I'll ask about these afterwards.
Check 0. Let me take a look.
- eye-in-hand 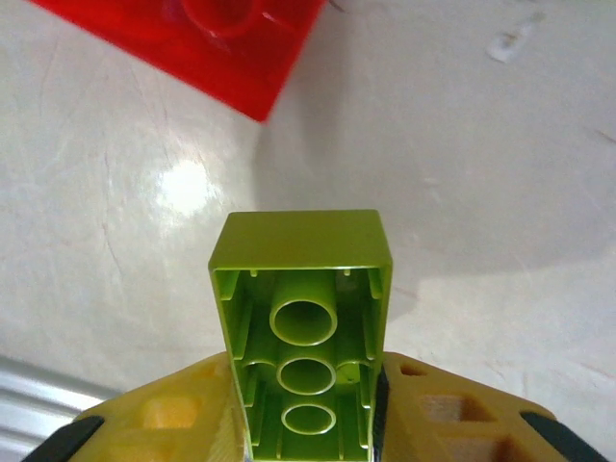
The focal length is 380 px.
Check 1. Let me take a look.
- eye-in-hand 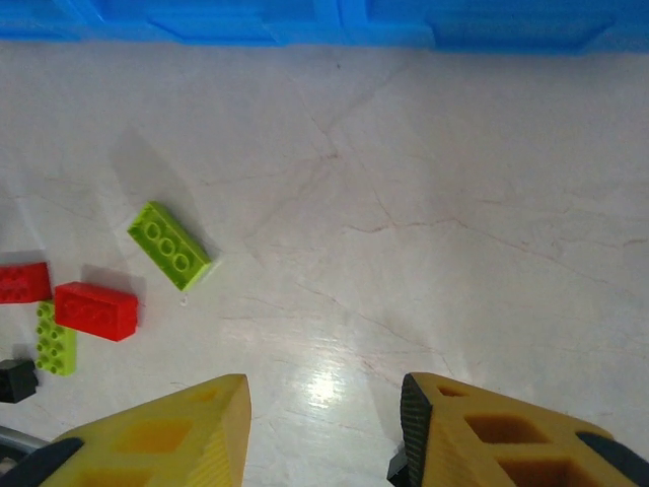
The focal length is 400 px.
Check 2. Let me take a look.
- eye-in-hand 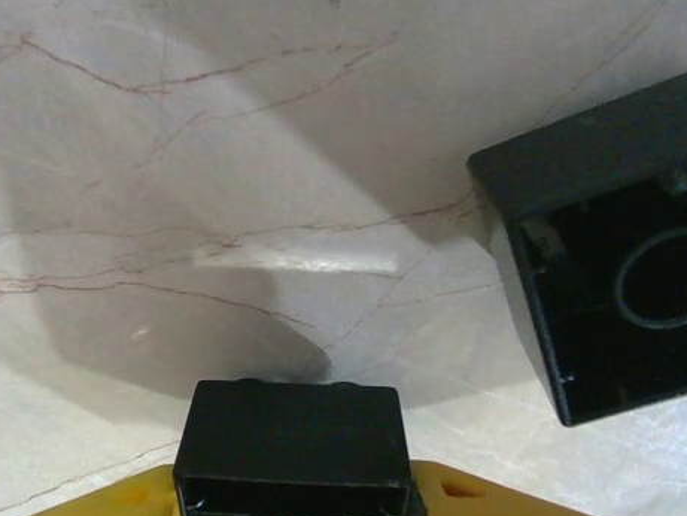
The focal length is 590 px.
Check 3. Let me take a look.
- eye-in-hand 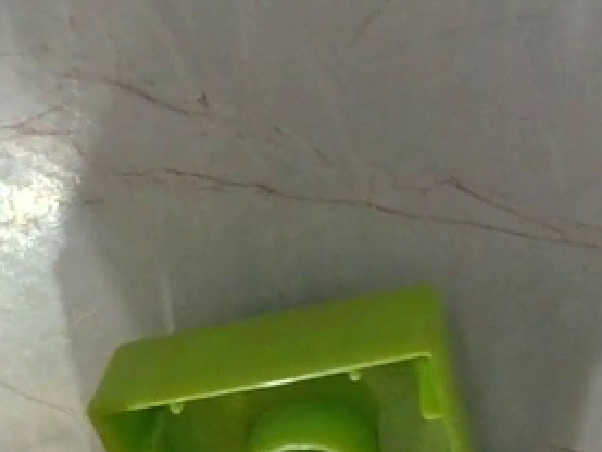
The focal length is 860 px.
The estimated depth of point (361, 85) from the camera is 74 millimetres.
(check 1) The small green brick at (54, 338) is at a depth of 334 millimetres.
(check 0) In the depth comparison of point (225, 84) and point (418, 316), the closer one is point (225, 84).
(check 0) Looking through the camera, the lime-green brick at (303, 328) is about 78 millimetres away.
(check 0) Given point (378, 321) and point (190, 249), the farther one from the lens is point (190, 249).
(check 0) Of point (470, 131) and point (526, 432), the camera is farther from point (470, 131).
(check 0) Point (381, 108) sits 90 millimetres from the camera.
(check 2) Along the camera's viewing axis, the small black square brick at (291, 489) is 77 millimetres out.
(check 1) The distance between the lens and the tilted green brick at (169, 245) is 292 millimetres.
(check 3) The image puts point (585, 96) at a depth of 73 millimetres.
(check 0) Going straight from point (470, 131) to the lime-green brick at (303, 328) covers 61 millimetres.
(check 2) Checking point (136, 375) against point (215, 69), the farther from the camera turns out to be point (136, 375).
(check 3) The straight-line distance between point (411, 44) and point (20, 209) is 40 millimetres.
